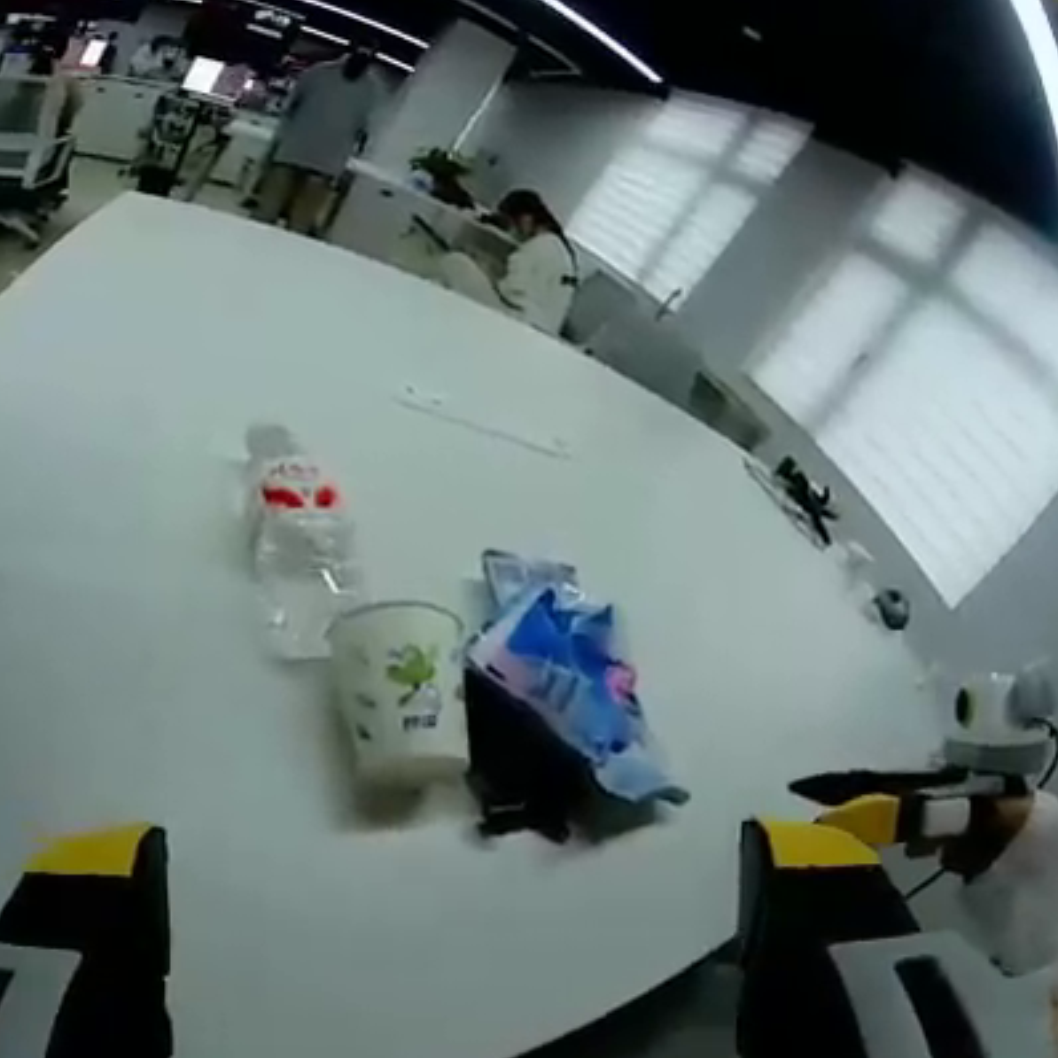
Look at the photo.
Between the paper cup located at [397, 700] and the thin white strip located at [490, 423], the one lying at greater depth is the thin white strip.
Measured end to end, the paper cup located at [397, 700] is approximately 0.093 m.
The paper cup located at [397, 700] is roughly 0.061 m across.
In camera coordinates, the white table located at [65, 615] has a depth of 0.246 m.
